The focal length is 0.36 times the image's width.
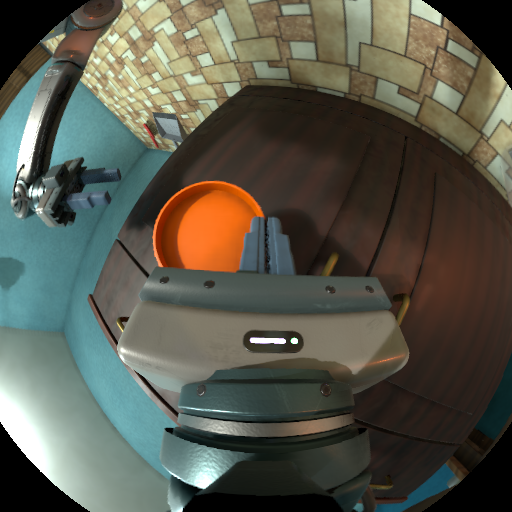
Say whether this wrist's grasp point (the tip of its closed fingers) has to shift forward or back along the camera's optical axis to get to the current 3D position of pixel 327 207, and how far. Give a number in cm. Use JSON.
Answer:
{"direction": "forward", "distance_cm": 7.4}

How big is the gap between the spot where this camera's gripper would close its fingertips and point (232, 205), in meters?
0.04

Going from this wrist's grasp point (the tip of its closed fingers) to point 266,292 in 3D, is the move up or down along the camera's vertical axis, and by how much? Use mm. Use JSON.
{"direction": "down", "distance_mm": 40}

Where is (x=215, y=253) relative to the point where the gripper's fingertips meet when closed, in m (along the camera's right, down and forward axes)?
(-0.046, 0.024, 0.004)

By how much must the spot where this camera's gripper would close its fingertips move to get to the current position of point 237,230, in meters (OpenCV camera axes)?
(-0.026, 0.002, 0.010)

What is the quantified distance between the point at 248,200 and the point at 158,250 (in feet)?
0.32

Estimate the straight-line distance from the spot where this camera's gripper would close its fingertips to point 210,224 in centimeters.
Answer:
5.3

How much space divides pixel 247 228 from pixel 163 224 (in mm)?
84

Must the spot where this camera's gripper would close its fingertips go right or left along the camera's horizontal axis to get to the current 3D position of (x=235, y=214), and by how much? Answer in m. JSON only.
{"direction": "left", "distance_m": 0.028}

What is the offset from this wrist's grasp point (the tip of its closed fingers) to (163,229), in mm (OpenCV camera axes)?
(-100, 0, 3)

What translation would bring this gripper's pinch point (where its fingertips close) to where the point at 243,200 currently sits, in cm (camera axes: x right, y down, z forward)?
(-2.1, -2.9, 1.5)

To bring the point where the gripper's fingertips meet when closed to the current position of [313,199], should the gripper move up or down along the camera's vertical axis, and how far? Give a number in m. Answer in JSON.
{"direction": "up", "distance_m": 0.054}

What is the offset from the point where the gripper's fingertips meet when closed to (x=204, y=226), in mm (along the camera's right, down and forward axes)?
(-58, -2, 7)

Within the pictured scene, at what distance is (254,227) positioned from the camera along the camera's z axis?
5.47 inches

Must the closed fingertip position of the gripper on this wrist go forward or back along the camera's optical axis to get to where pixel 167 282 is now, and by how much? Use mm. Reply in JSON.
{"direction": "back", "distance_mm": 90}

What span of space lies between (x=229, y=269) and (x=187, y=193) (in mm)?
86

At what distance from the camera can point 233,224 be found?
0.564ft

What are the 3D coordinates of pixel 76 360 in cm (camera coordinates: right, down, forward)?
(-193.4, 112.6, 105.6)

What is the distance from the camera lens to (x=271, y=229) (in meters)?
0.14

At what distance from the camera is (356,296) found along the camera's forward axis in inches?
2.72
